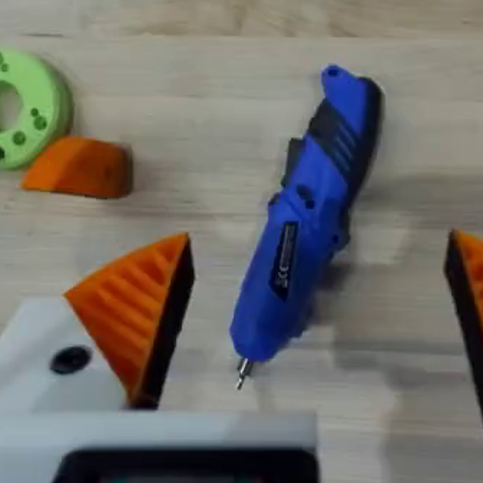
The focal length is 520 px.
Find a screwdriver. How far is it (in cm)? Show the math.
Pixel: (305, 227)
Edge pixels: (262, 362), (357, 76)
Apparent size = sqrt((357 - 262)**2 + (362 - 76)**2) = 301 px
Actual size ~ 19.7 cm
Depth = focal length * actual size / apparent size = 520 * 19.7 / 301 = 34.0 cm
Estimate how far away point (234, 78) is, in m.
0.383
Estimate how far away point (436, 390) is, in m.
0.369
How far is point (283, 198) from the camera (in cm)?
34.2
